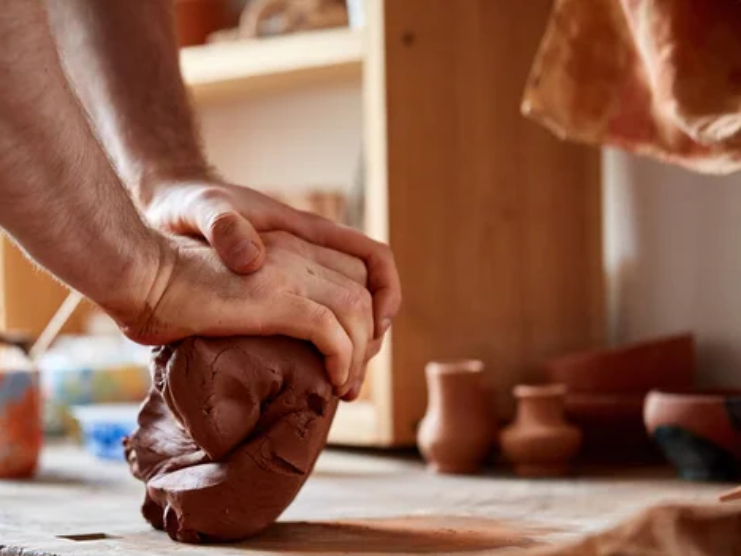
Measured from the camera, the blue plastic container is 1.98 m away.
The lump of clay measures 0.17 m across.
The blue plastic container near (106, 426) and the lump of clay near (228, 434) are 0.51 m apart.
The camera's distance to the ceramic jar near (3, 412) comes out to 1.88 m.
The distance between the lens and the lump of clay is 1.49 m.
